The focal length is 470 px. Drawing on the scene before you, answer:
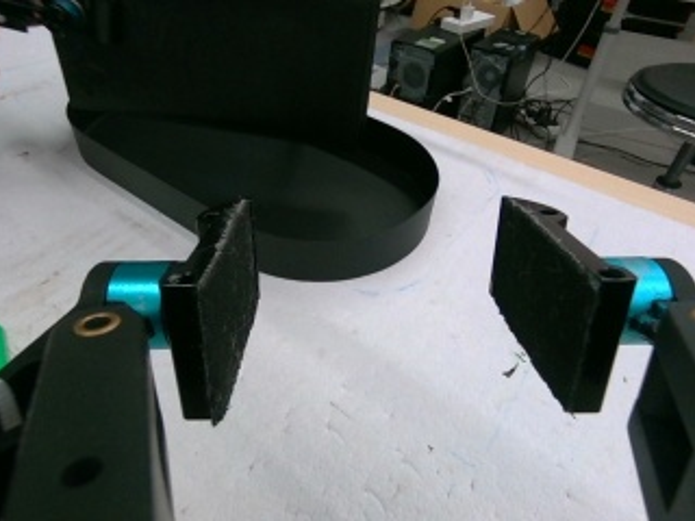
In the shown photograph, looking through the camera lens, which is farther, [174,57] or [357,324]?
[174,57]

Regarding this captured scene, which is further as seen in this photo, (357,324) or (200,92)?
(200,92)

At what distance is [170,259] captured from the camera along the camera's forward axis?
0.886ft

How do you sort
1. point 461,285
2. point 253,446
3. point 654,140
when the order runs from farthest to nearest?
point 654,140
point 461,285
point 253,446

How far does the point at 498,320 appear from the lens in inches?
9.98

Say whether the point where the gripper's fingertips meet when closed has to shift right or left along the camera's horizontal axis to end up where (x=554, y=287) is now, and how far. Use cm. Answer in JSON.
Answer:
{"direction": "right", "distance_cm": 3.2}

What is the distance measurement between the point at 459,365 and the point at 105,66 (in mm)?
279

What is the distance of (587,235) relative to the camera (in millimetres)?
314

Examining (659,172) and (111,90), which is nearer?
(111,90)

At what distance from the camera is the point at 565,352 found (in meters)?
0.09

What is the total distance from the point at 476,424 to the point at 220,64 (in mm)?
247

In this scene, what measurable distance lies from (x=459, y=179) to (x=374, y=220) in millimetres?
88

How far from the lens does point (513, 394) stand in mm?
219

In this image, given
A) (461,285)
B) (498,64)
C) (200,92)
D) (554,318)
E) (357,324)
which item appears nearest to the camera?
(554,318)

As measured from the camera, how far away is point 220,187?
1.073ft

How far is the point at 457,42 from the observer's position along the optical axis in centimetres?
153.0

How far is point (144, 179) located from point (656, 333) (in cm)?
28.4

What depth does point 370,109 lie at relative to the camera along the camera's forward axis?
0.46 meters

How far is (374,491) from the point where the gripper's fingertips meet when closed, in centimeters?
10.8

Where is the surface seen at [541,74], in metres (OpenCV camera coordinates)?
(0.859, -0.822, 2.096)

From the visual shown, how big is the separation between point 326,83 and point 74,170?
0.632 ft

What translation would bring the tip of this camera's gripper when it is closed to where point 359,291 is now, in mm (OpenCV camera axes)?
(0, 11, 149)

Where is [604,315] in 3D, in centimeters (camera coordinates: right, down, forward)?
(4.2, 0.9, 7.8)

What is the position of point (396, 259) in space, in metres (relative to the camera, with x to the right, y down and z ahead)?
(0.028, -0.001, 0.277)

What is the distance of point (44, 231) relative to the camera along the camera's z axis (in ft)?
0.92

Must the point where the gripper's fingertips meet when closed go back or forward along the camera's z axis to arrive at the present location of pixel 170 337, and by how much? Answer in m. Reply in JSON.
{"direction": "back", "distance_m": 0.035}

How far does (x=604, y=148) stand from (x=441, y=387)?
1.89 meters
